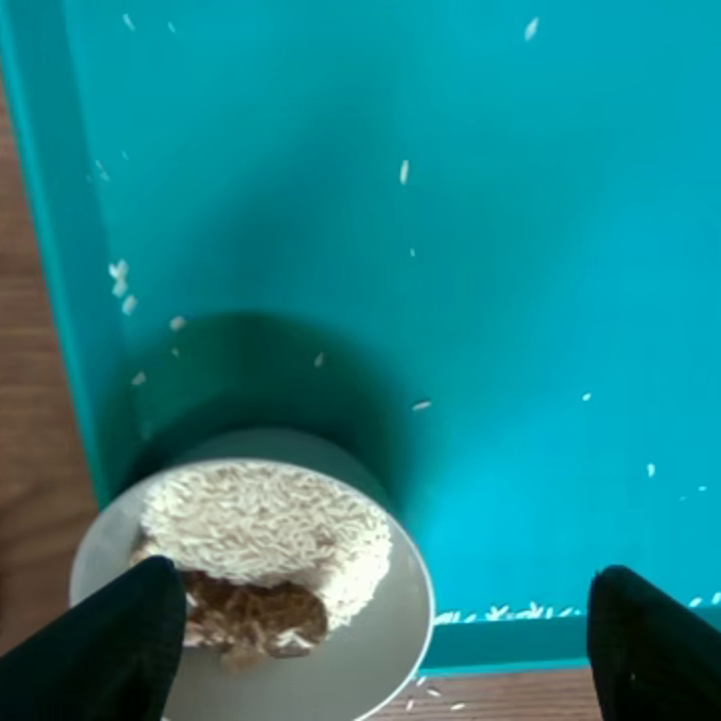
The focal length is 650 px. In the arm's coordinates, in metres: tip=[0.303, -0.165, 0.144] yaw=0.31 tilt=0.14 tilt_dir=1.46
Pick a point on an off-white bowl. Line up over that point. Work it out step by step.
Off-white bowl: at (335, 683)
Where the gripper would land: (362, 326)
Offset right in the image ≈ -0.011 m
Offset up in the image ≈ -0.135 m
Image right, in the arm's axes = (cos(yaw), sin(yaw)) = (cos(0.31), sin(0.31)) = (0.952, 0.305)
Image up, in the arm's axes = (-sin(yaw), cos(yaw)) = (-0.305, 0.952)
Move = offset right × image right + offset up × image up = -0.011 × (0.952, 0.305) + (-0.135) × (-0.305, 0.952) = (0.031, -0.132) m
New position = tip + move = (0.303, -0.165) + (0.031, -0.132) = (0.334, -0.297) m
Distance to move = √(0.031² + (-0.132)²) = 0.136 m
Lined up already (within 0.02 m)? 0.136 ≥ 0.02, so no
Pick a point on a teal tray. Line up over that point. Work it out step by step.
Teal tray: at (647, 271)
Where the gripper would land: (362, 326)
Offset right in the image ≈ 0.101 m
Offset up in the image ≈ 0.021 m
Image right, in the arm's axes = (cos(yaw), sin(yaw)) = (cos(0.31), sin(0.31)) = (0.952, 0.305)
Image up, in the arm's axes = (-sin(yaw), cos(yaw)) = (-0.305, 0.952)
Move = offset right × image right + offset up × image up = 0.101 × (0.952, 0.305) + 0.021 × (-0.305, 0.952) = (0.090, 0.051) m
New position = tip + move = (0.303, -0.165) + (0.090, 0.051) = (0.393, -0.114) m
Distance to move = √(0.090² + 0.051²) = 0.103 m
Lined up already (within 0.02 m)? 0.103 ≥ 0.02, so no
